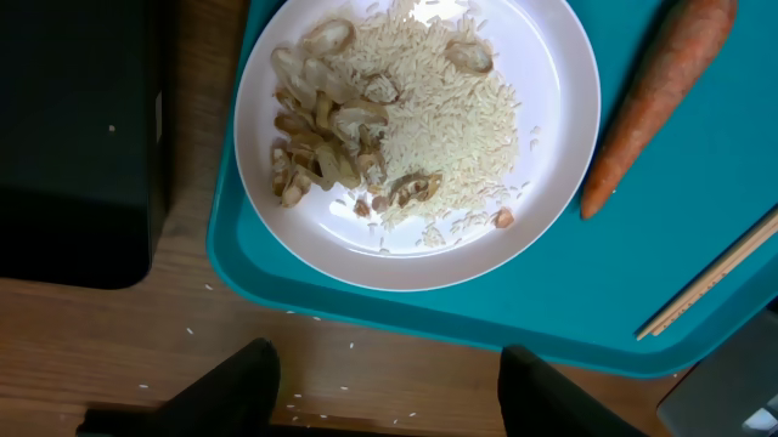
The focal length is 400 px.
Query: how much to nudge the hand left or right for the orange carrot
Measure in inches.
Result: Right: 5.5 inches
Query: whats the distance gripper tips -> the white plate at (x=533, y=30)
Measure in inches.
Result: ~6.8 inches
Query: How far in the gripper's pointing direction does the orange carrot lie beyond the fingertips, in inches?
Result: ~5.1 inches
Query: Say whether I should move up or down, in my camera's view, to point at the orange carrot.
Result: Up
